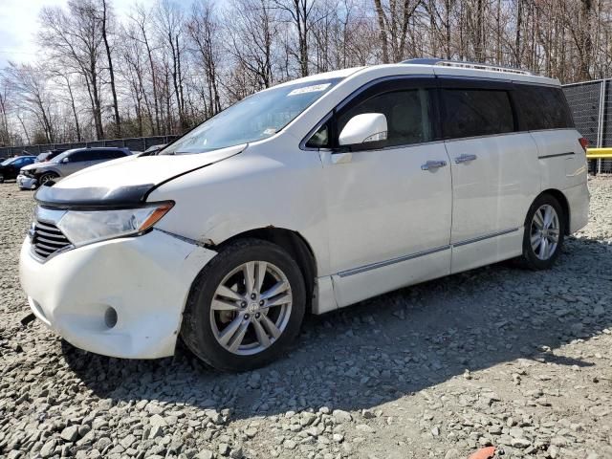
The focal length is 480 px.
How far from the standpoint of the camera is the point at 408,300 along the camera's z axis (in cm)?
413

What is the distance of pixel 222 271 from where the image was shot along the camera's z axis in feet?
9.09

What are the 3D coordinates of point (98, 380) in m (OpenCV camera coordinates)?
(-1.26, 0.92, 2.95)

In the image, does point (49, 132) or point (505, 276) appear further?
point (49, 132)

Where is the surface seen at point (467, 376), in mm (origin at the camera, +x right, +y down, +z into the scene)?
(964, 878, 2889)

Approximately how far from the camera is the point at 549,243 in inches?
195

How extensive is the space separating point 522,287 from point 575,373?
157cm

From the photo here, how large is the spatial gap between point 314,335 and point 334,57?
22979 millimetres

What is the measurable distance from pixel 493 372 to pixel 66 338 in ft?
8.29

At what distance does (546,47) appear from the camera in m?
16.6

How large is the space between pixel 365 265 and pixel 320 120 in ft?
3.43

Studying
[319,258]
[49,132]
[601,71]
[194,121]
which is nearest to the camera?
[319,258]

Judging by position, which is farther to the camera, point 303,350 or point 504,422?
point 303,350

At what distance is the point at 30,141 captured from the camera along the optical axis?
6072 centimetres

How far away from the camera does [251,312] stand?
2.95 m

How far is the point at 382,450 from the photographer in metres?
2.26

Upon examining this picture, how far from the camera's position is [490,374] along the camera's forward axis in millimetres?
2926

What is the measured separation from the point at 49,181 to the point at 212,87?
38.1m

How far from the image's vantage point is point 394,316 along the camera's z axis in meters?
3.82

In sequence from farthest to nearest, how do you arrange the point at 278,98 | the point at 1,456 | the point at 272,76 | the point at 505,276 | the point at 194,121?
the point at 194,121 > the point at 272,76 > the point at 505,276 > the point at 278,98 > the point at 1,456

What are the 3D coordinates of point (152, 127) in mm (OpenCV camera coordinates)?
(-14521, -9635, 45688)

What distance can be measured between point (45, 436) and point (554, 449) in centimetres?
244

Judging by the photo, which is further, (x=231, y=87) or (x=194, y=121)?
(x=194, y=121)
